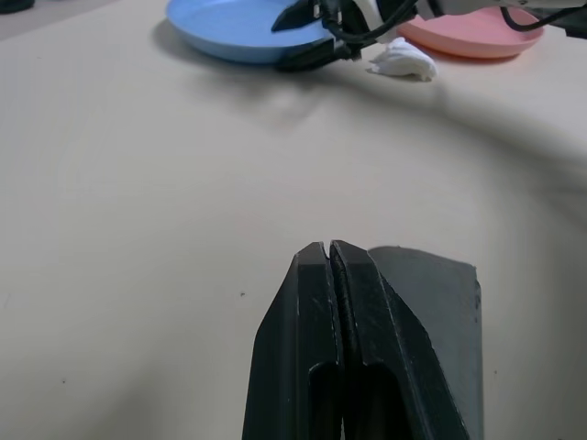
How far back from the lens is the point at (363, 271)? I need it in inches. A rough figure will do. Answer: ~3 in
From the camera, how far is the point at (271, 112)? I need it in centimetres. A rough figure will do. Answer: ~30 cm
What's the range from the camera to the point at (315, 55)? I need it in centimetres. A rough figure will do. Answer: ~34 cm
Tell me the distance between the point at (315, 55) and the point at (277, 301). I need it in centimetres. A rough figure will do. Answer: ~32 cm
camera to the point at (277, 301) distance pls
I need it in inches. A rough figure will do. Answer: ~3 in
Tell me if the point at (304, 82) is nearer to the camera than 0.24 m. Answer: No
